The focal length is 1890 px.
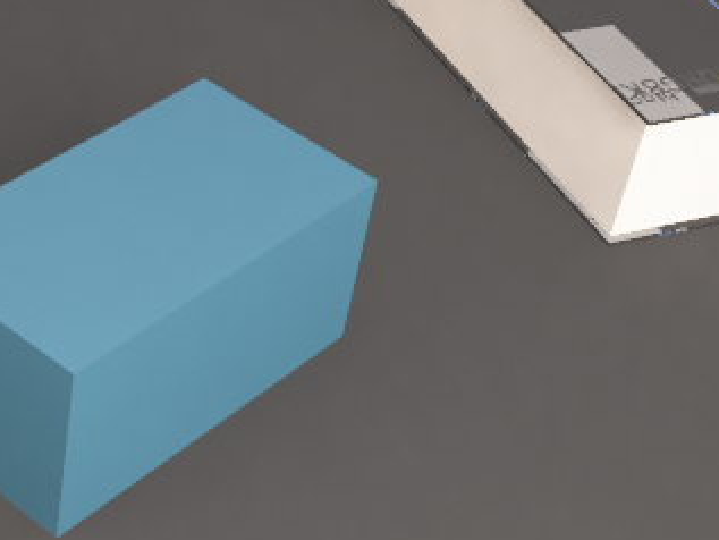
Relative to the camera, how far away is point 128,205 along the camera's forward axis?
322 mm

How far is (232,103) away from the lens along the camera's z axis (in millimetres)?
351

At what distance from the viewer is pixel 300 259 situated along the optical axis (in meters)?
0.331

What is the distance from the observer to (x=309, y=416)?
0.344 meters
